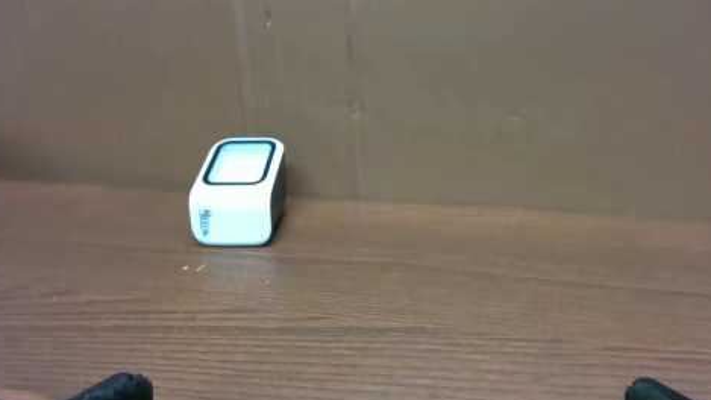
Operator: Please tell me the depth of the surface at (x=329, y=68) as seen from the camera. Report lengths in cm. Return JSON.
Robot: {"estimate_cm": 60}
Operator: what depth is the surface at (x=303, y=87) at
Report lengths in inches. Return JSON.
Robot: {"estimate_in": 24}
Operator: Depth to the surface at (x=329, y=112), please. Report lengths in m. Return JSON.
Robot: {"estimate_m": 0.62}
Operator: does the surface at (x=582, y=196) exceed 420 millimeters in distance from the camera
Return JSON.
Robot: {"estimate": true}
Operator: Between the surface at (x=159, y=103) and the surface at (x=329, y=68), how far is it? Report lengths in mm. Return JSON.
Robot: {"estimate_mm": 248}
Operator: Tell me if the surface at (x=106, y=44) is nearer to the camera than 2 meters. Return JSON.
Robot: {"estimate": true}
